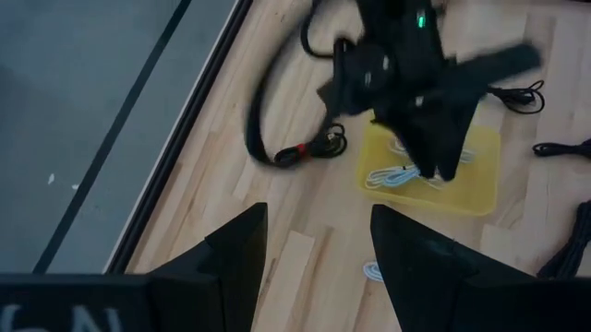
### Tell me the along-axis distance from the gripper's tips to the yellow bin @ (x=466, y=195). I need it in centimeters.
33 cm forward.

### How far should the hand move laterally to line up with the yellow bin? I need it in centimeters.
That's 26 cm right.

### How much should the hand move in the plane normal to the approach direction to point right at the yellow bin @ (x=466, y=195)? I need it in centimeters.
It's 26 cm right and 14 cm down in the gripper's frame.

